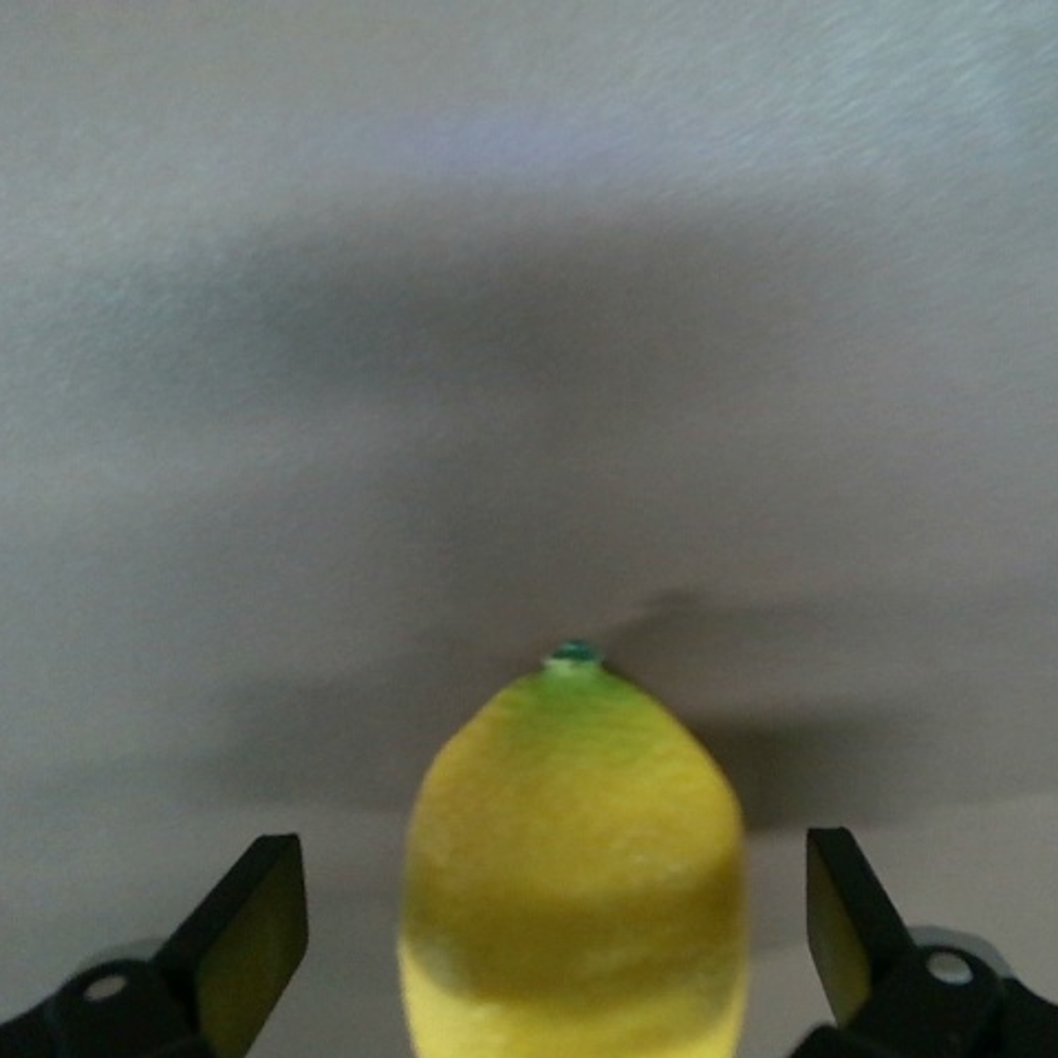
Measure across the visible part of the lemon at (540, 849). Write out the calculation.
Actual span ~ 5.7 cm
Opposite edges: (406, 849), (741, 849)
Apparent span = 741 - 406 = 335 px
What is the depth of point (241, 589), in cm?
16.8
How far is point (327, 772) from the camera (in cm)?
18.2
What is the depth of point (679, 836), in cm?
13.7
